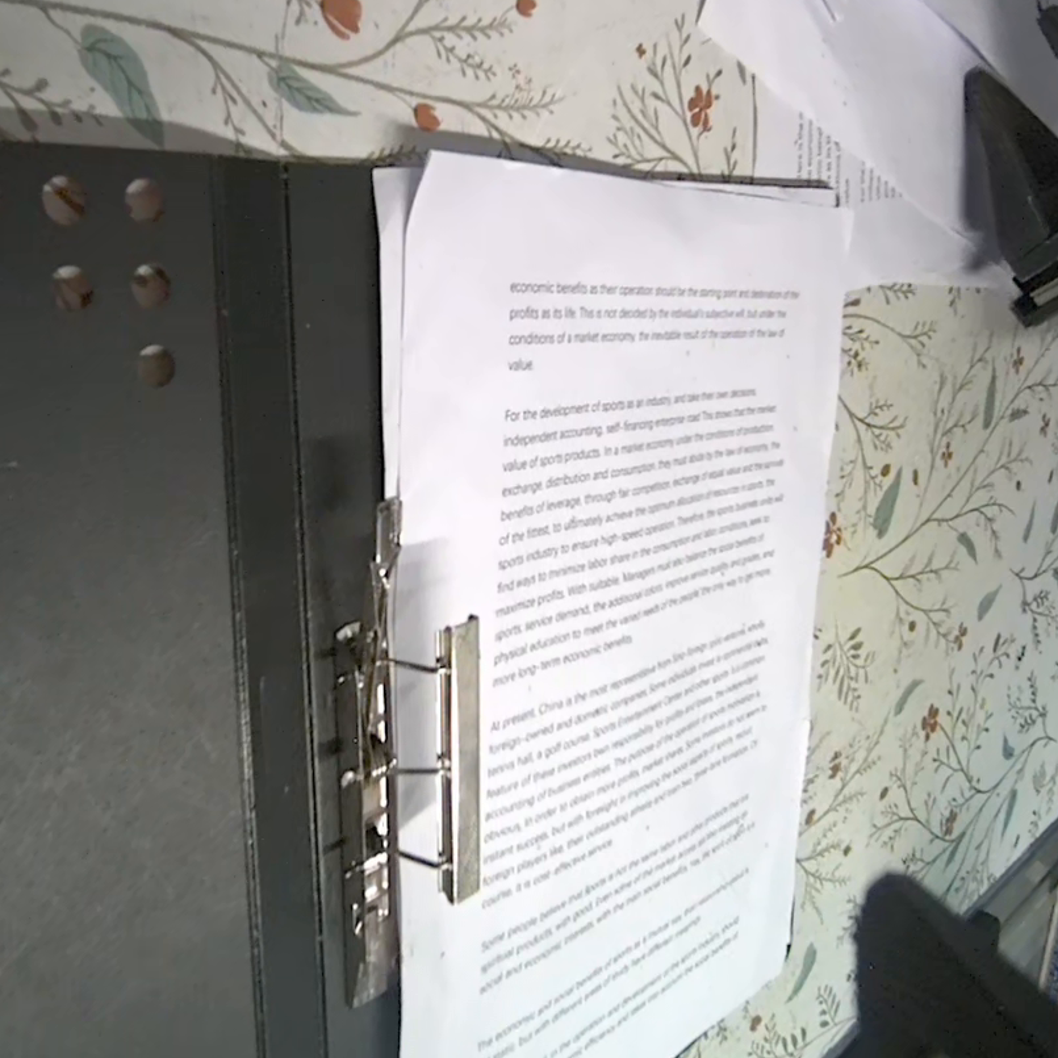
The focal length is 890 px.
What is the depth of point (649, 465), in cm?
27.9
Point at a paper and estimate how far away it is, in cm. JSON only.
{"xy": [615, 342], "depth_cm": 26.1}
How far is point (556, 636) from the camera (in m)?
0.26
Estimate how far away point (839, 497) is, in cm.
37.0
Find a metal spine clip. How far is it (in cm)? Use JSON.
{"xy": [369, 759], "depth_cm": 22.2}
